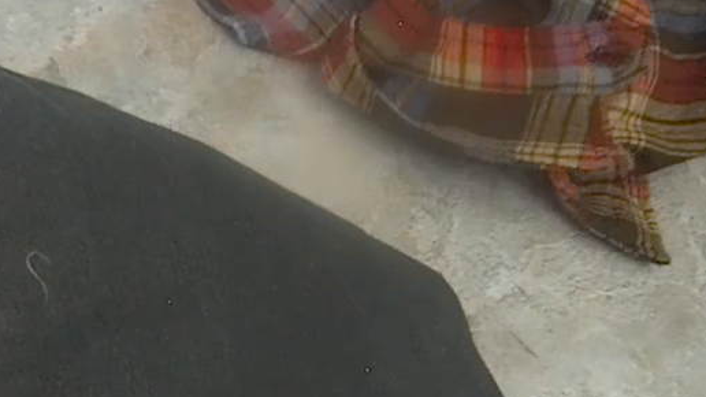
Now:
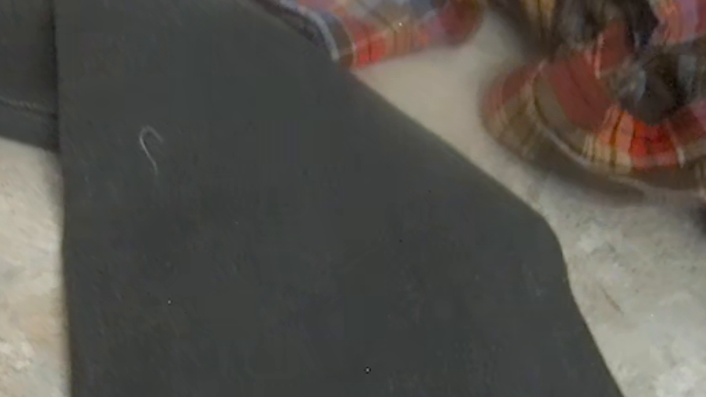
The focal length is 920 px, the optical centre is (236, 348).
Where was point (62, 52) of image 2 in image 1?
out of view
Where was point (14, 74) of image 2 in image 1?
out of view
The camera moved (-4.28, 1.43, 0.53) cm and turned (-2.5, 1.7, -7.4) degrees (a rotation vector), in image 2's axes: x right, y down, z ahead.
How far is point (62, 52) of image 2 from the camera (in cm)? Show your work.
In image 1: out of view, so can't triangulate
Depth ≈ 29.3 cm
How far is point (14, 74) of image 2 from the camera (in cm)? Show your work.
In image 1: out of view, so can't triangulate
Depth ≈ 29.7 cm
